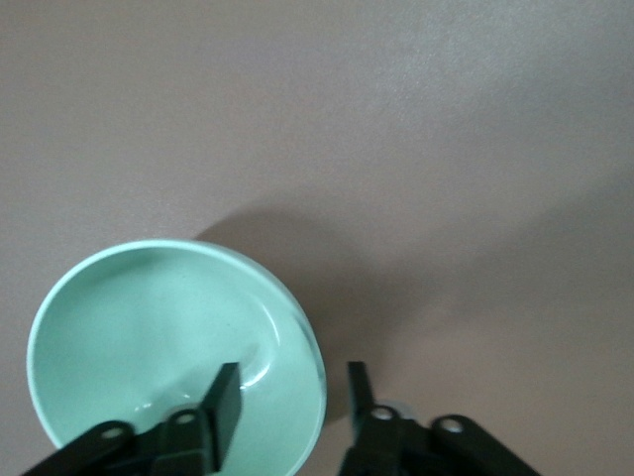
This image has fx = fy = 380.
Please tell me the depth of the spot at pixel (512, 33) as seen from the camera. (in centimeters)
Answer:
18.6cm
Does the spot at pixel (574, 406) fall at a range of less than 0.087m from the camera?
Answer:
no
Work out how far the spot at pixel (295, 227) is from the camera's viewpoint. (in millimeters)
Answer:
210mm
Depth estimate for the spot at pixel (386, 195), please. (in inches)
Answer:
8.0in
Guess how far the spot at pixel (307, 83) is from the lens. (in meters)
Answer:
0.199m
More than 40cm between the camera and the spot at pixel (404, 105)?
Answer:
no
